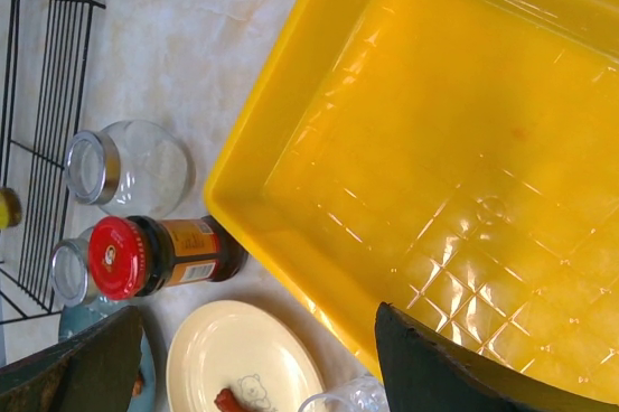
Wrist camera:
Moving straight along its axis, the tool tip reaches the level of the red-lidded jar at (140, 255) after 128 mm.
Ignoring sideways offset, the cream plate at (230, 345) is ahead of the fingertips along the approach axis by 135 mm.
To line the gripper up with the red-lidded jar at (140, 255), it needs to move 93 mm to the left.
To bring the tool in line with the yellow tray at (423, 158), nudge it right.
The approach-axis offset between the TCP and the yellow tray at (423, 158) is 182 mm.
